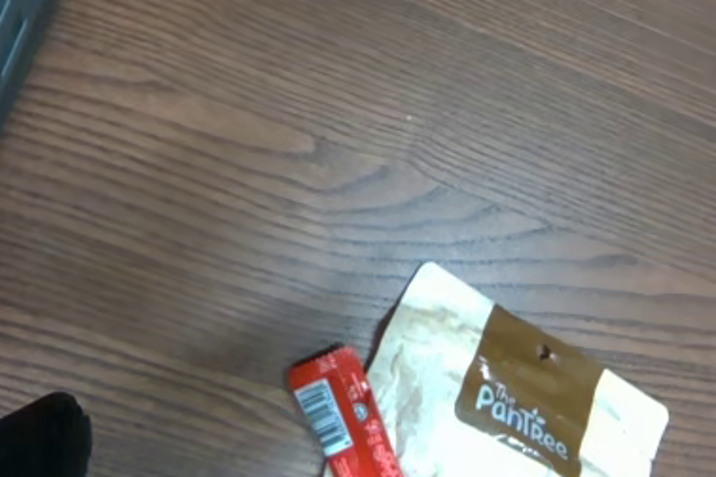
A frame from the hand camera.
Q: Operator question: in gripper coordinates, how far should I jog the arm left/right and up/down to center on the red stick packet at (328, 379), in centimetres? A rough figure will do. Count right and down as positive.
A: (-3, 12)
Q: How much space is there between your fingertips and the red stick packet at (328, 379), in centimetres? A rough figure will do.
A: 20
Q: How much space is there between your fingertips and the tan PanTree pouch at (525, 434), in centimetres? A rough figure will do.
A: 21
